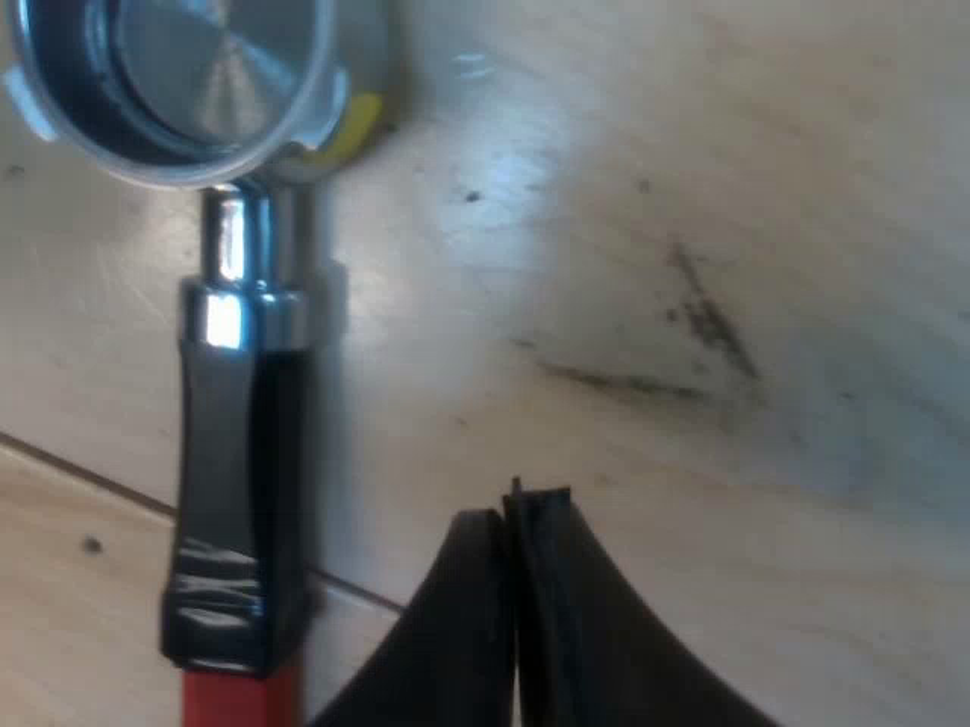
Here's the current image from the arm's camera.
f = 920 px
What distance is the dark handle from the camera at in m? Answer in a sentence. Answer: That's 0.19 m.
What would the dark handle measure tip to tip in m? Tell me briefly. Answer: About 0.07 m, I think.
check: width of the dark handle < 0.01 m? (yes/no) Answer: no
